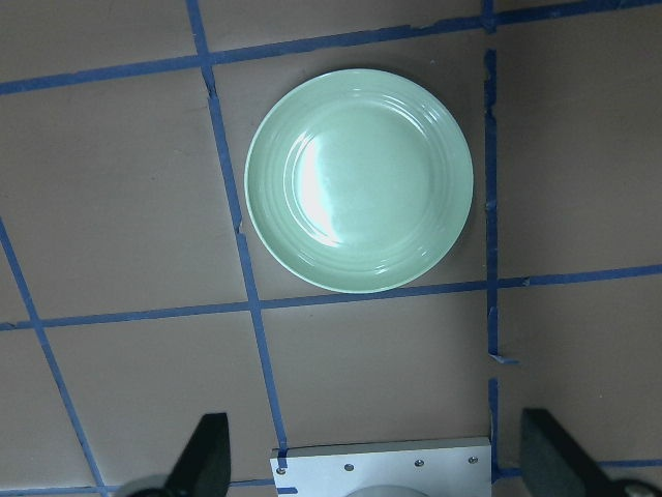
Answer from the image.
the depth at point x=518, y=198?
43.8 cm
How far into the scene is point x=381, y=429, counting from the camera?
54.3 cm
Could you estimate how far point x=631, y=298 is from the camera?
46.9 cm
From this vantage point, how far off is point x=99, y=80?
41.9 cm
